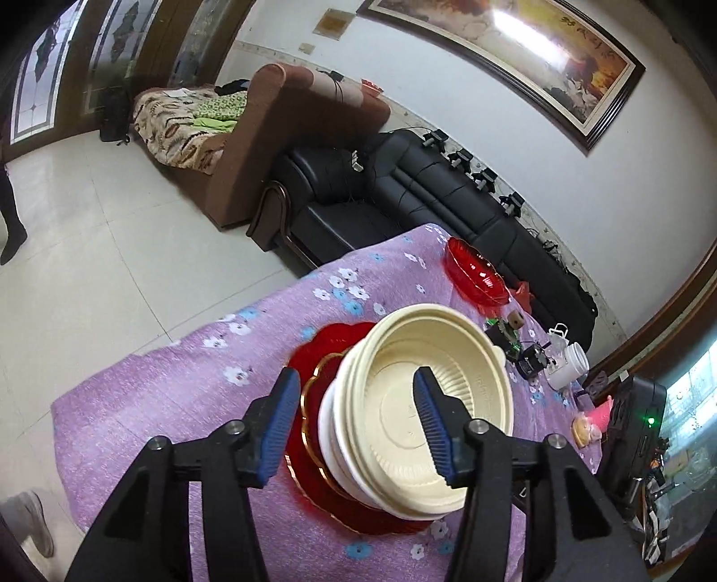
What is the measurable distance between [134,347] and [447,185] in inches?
64.86

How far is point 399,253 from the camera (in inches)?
19.07

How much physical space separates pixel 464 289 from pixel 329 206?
2.955 ft

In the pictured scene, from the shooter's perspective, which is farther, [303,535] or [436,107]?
[436,107]

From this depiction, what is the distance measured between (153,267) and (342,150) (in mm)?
1181

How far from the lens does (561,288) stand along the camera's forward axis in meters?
1.300

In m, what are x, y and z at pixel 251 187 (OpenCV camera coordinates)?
(-0.521, -0.562, 1.212)

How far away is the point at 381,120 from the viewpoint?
1.464 metres

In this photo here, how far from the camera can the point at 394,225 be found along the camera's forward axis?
4.826 feet

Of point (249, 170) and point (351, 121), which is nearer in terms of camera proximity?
point (249, 170)

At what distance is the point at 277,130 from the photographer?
1.003 metres

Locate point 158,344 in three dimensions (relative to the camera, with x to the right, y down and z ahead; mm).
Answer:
(-731, 161, 817)

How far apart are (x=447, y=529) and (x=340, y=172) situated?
141.5cm

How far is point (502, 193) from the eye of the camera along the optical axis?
1.421 m

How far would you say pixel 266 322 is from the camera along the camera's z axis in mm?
258

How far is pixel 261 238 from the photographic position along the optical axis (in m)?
1.397

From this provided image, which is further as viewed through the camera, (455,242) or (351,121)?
(351,121)

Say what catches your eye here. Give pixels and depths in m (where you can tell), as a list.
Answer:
- table (157, 403): 0.155 m
- dish (477, 273)
- sofa (403, 197): 1.442 m
